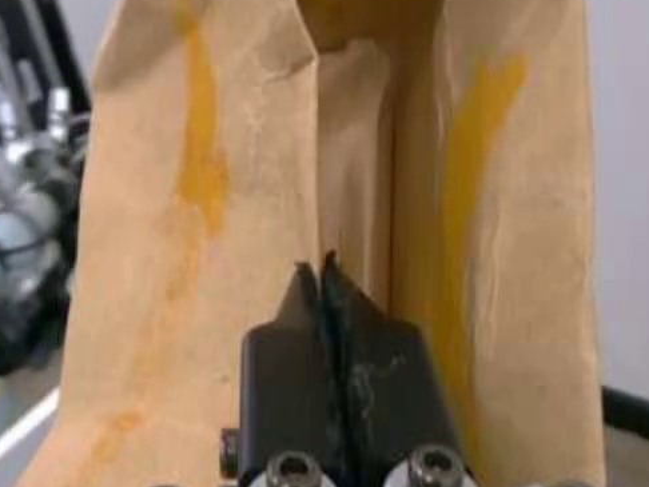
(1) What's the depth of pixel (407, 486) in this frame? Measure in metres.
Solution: It's 0.094 m away.
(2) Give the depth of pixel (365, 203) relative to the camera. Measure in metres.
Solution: 0.183 m.
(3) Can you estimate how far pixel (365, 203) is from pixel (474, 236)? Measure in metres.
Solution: The distance is about 0.039 m.
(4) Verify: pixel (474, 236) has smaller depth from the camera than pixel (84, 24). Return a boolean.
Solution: true
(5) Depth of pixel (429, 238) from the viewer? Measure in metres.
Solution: Roughly 0.170 m from the viewpoint.
